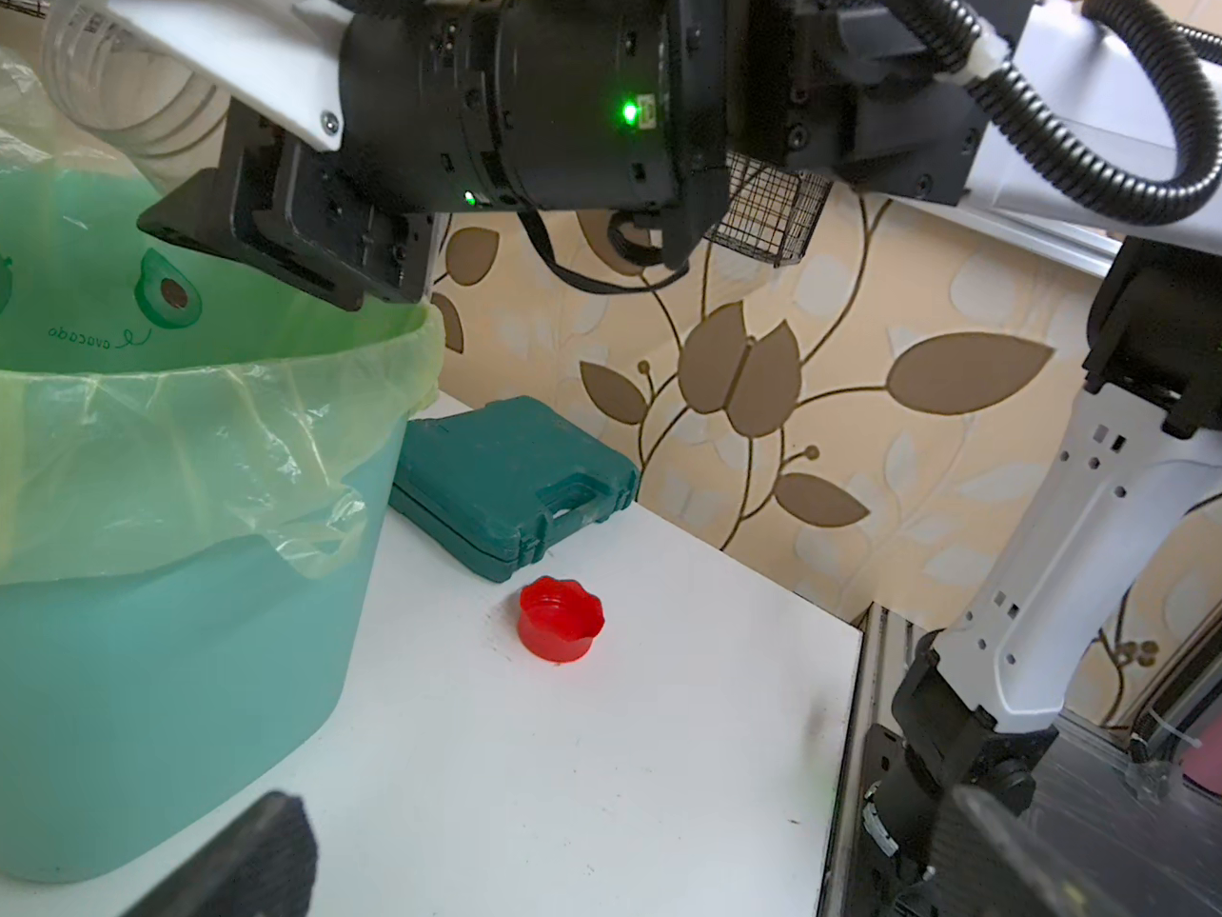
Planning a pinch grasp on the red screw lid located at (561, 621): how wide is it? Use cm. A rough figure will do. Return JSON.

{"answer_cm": 7}

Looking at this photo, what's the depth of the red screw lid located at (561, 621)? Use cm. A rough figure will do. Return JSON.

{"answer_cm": 54}

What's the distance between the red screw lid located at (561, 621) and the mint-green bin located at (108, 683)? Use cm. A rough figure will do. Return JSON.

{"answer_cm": 34}

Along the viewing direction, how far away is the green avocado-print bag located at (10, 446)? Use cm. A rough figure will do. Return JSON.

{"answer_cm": 18}

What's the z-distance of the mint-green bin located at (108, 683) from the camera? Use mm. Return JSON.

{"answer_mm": 246}

